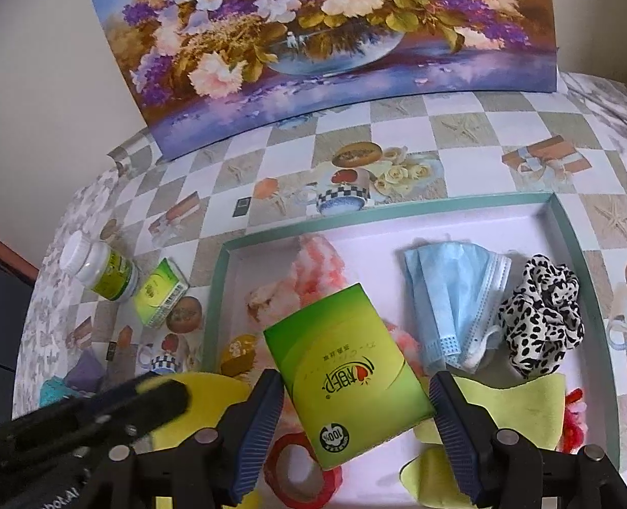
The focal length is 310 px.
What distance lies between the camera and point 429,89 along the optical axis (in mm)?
333

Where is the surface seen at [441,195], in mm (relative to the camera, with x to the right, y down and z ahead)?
(112, -55, 258)

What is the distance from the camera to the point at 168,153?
0.464m

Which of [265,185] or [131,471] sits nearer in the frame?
[131,471]

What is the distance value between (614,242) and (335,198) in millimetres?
269

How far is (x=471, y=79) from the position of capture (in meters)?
0.308

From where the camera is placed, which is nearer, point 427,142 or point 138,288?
point 427,142

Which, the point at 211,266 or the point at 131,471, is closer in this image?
the point at 131,471

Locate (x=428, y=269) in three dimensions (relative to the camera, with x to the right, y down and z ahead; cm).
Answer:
(7.7, 0.9, 20.0)

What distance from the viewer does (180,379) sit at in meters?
0.154

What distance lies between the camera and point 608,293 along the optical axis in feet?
0.533

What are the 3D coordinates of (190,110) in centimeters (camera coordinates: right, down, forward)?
(-18.7, -21.7, 40.6)

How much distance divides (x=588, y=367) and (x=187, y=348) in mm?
343

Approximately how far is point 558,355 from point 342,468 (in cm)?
16.1

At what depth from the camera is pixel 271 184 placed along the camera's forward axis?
34.2cm

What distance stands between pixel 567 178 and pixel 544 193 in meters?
0.072

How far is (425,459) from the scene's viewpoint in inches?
6.33

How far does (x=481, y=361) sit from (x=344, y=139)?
27.0 centimetres

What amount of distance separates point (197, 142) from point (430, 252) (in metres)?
0.396

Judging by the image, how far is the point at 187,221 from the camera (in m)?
0.371

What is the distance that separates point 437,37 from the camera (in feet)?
0.931

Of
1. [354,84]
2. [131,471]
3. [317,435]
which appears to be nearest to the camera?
[131,471]

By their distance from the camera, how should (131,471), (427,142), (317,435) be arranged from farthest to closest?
(427,142), (317,435), (131,471)
